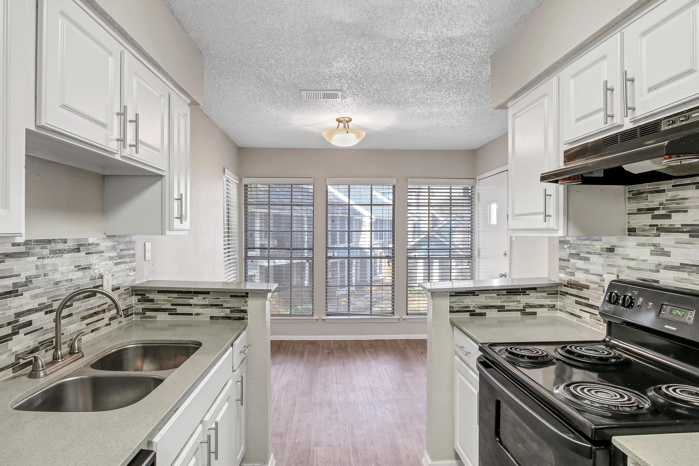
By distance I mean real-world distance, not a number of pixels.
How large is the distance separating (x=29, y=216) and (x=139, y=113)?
558 millimetres

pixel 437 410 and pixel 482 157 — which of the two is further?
pixel 482 157

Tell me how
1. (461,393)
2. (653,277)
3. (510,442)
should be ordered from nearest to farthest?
(510,442), (653,277), (461,393)

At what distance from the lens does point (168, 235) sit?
93.2 inches

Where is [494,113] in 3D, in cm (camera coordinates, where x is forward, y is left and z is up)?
(351, -130, 107)

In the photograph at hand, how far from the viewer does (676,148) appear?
1.07 m

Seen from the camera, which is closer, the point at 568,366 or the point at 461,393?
the point at 568,366

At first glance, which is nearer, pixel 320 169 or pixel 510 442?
pixel 510 442

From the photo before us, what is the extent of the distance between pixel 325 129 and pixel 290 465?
2.98m

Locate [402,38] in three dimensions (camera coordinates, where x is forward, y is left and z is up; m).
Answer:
(2.17, -0.29, 1.07)

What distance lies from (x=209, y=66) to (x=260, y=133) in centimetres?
167

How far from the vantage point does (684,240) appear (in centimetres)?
156

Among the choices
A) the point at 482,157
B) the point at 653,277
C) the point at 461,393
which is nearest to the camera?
the point at 653,277

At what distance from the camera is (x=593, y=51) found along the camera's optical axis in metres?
1.52

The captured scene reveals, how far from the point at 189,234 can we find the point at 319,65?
5.38ft

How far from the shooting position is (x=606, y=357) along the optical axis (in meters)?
1.51

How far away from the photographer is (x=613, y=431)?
1.02 metres

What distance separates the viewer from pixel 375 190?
5000mm

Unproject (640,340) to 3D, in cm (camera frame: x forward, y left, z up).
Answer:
(159, -118, -44)

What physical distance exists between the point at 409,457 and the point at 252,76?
2.68 meters

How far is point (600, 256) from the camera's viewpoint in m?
2.01

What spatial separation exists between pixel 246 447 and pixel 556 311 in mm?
1970

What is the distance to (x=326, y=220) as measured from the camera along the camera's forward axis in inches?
196
